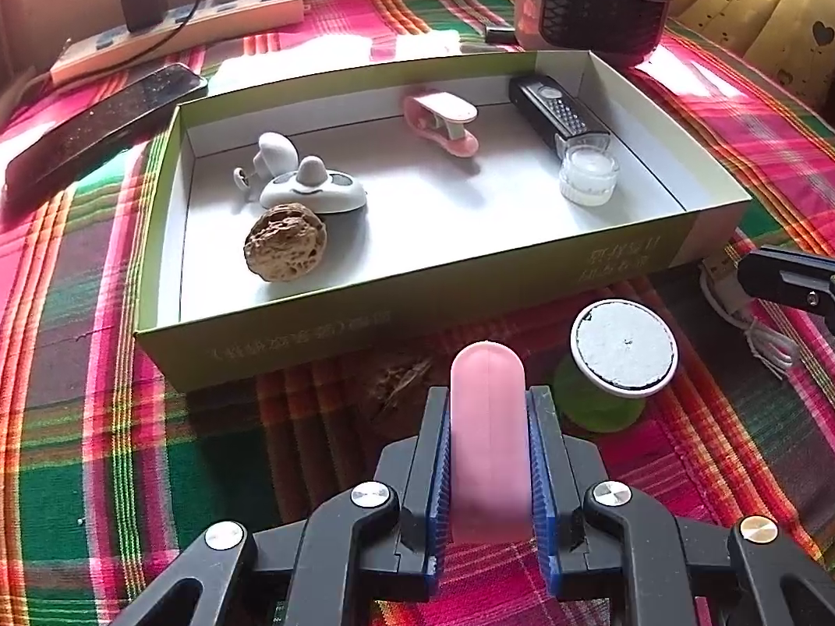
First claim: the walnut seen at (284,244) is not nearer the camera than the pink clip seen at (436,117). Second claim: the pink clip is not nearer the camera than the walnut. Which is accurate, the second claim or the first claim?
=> The second claim.
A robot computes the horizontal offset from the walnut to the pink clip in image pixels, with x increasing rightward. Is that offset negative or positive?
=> Positive.
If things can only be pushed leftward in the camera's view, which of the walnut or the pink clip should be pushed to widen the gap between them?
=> The walnut.
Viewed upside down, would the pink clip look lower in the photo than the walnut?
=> Yes.
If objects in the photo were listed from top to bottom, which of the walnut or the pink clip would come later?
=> The walnut.
